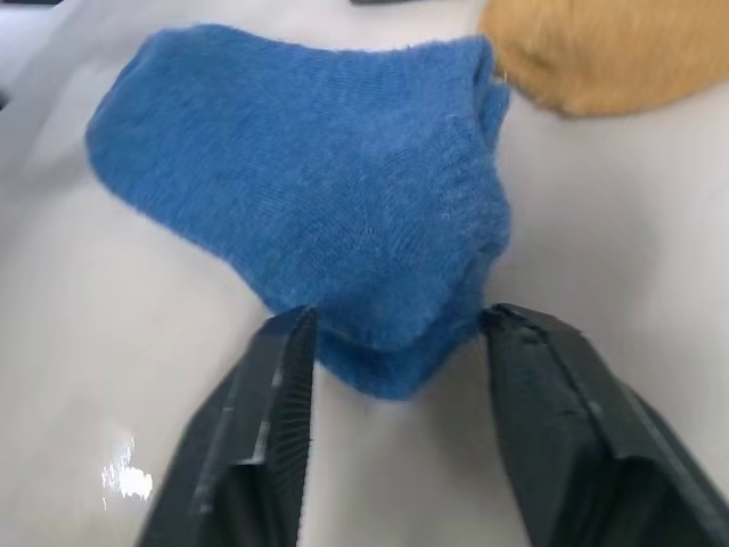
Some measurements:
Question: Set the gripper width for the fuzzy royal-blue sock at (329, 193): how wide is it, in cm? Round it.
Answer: 9

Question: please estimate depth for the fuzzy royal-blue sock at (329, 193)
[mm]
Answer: 116

